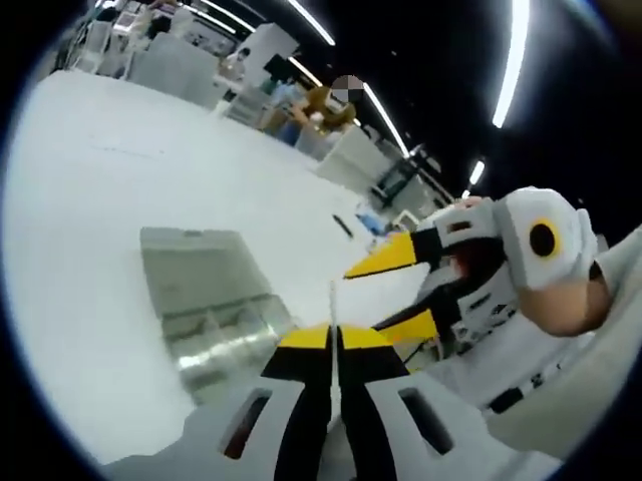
Query: What's the distance from my viewpoint to the point at (355, 354)? A rough figure will do. Answer in a sentence.
Result: It's 0.08 m away.
Query: depth check: the point at (283, 212) beyond the point at (364, 121)?
Result: No.
Query: So how far away from us is the point at (496, 175) in this picture? A rough figure will do. Tell me briefly.
Result: Roughly 3.37 m from the viewpoint.
